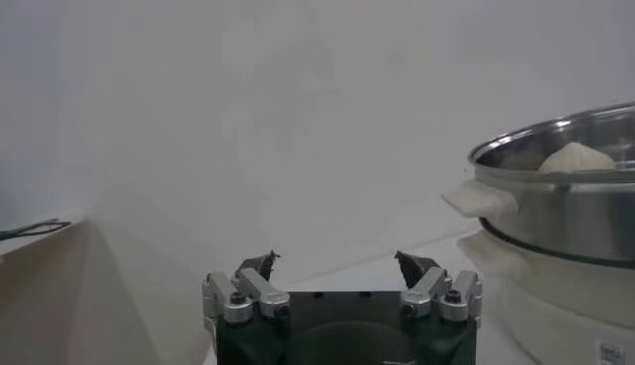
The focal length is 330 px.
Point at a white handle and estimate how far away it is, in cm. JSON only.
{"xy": [479, 200], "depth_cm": 30.8}
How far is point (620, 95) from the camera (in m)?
0.663
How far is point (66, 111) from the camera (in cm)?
58.5
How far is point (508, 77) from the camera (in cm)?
63.7
